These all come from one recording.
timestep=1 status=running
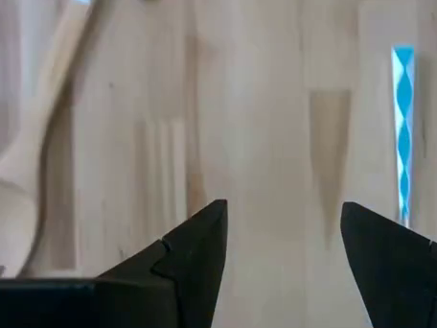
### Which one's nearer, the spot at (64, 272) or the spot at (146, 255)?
Pretty sure it's the spot at (146, 255).

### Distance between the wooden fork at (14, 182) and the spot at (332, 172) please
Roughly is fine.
Straight line: 24 cm.

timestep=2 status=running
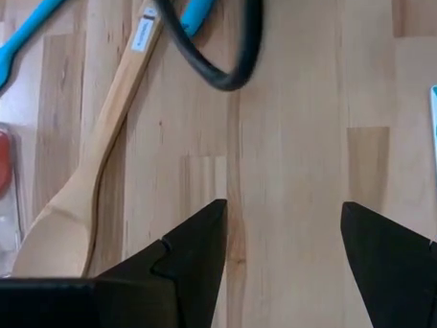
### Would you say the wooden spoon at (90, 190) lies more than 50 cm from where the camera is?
no

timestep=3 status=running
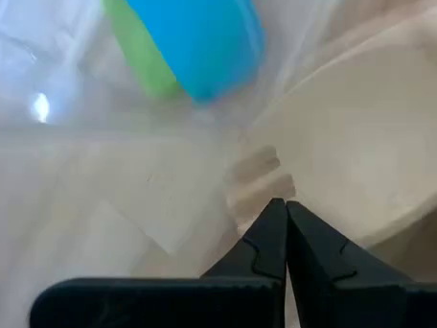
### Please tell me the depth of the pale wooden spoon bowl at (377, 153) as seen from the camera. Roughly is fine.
Somewhere near 9 cm.

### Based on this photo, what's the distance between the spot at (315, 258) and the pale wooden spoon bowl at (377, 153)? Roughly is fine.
4 cm

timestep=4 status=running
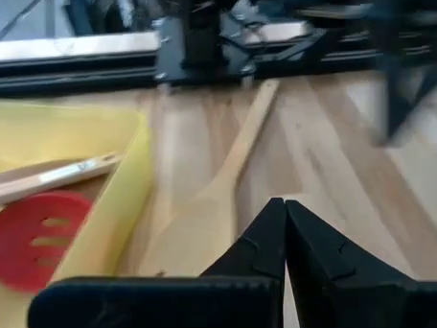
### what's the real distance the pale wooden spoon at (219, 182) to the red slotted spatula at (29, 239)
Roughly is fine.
Looks like 15 cm.

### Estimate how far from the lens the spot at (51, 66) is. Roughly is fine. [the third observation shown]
About 15 cm from the camera.

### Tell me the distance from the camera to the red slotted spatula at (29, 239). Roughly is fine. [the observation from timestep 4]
Its depth is about 24 cm.

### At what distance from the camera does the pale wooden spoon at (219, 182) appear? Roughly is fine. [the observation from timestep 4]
About 28 cm.

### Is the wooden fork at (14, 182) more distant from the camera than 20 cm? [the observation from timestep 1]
yes

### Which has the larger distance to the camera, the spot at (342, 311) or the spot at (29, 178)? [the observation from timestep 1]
The more distant is the spot at (29, 178).

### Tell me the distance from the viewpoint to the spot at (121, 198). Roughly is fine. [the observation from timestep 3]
Roughly 14 cm from the viewpoint.

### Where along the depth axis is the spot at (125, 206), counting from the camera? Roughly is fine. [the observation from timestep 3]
Close to 14 cm.

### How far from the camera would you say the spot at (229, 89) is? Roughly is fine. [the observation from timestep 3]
It's about 11 cm away.

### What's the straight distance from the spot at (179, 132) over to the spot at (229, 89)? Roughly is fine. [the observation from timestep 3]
3 cm

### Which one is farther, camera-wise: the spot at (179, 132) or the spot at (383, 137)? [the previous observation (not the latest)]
It would be the spot at (179, 132).

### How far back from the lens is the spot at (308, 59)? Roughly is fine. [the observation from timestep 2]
Roughly 24 cm from the viewpoint.

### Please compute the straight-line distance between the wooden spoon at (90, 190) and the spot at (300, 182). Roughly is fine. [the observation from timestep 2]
It's about 18 cm.

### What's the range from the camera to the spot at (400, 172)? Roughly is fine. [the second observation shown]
The depth is 21 cm.

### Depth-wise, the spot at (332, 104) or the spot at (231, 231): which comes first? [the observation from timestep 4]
Going with the spot at (231, 231).

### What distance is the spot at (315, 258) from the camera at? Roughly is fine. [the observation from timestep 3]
The depth is 7 cm.

